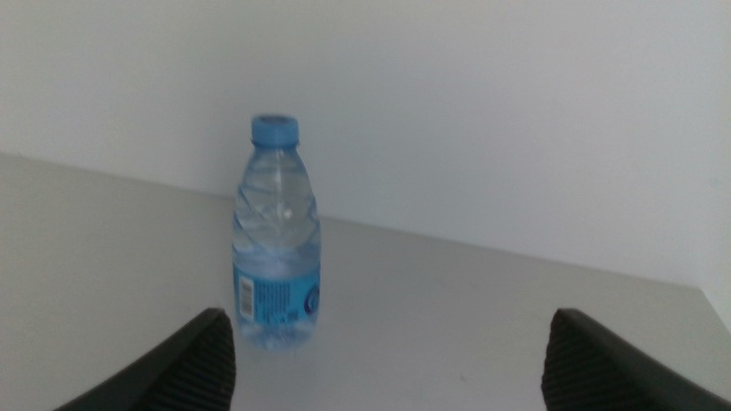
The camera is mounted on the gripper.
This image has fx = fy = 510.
<question>Measure the width of the bottle from the image.
1. 36 millimeters
2. 61 millimeters</question>
<answer>2. 61 millimeters</answer>
<question>Along whichever side is longest, how long is the bottle?
1. 78 millimeters
2. 171 millimeters
3. 115 millimeters</question>
<answer>2. 171 millimeters</answer>
<question>depth from camera for the bottle
1. 618 millimeters
2. 119 millimeters
3. 357 millimeters
4. 207 millimeters</question>
<answer>3. 357 millimeters</answer>
